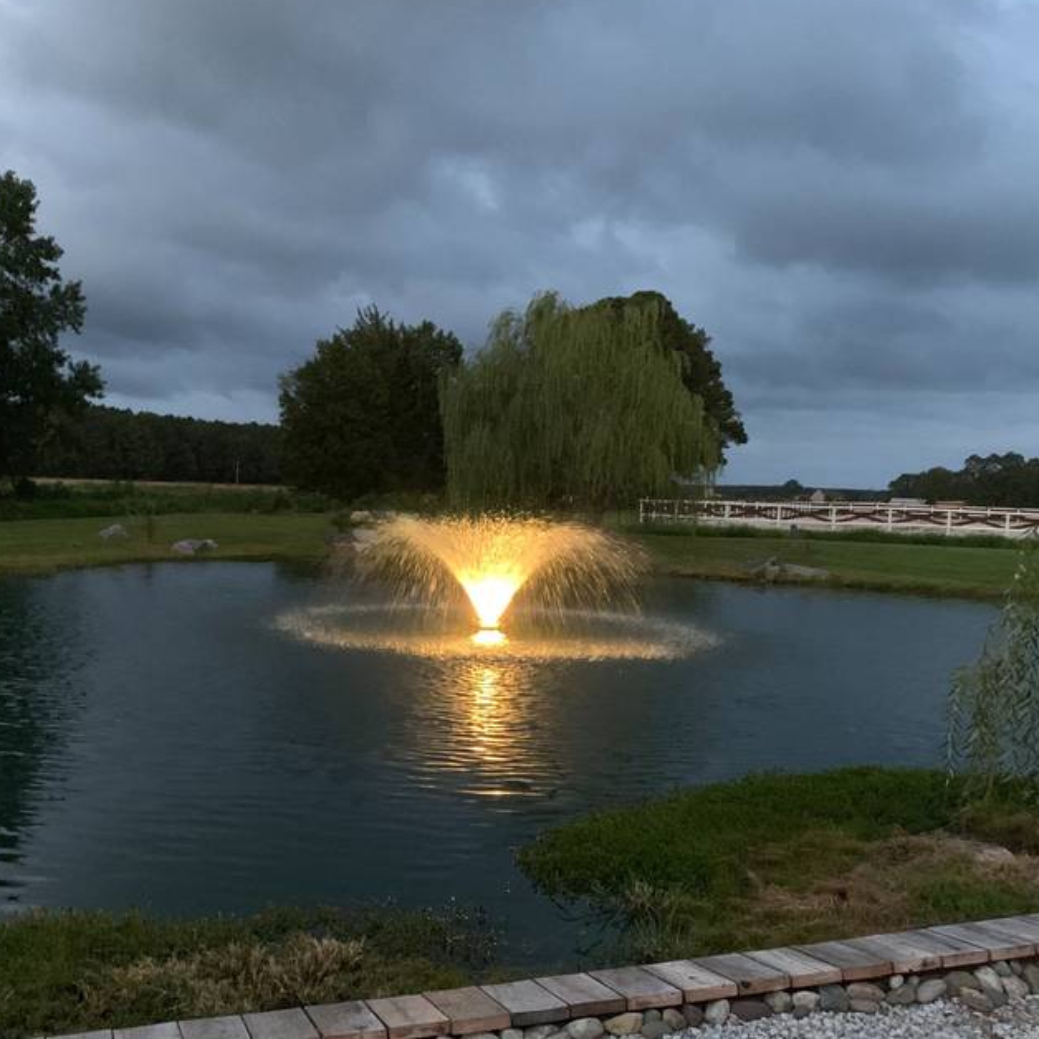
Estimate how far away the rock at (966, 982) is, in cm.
505.1
